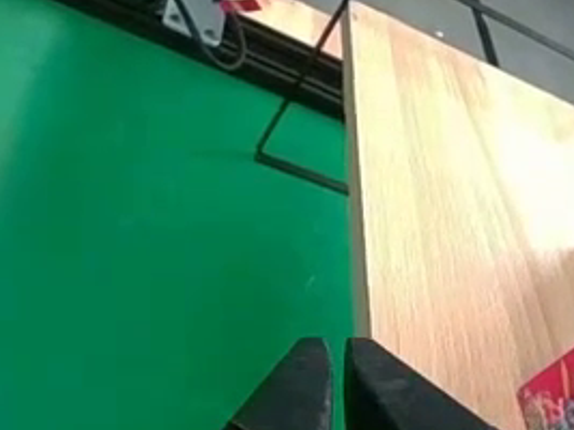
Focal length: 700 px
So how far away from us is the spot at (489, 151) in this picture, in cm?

40.6 cm

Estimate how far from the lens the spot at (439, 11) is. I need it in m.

3.076 m

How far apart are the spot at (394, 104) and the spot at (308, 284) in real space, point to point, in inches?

5.8 in

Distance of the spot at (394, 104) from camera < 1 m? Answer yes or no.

yes

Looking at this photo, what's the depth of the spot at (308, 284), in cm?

48.0 cm

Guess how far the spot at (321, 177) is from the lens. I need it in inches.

22.1 in

